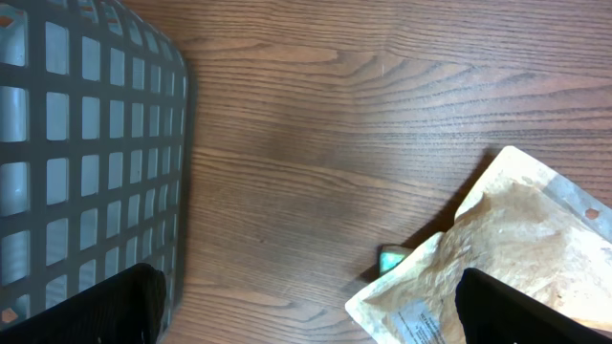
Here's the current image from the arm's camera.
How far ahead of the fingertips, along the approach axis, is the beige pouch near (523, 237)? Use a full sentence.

Looking down the gripper's axis, the fingertips are behind the beige pouch near (523, 237) by 12.0 cm.

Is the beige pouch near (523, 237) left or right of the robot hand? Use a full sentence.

Compared with the jaws, the beige pouch near (523, 237) is off to the right.

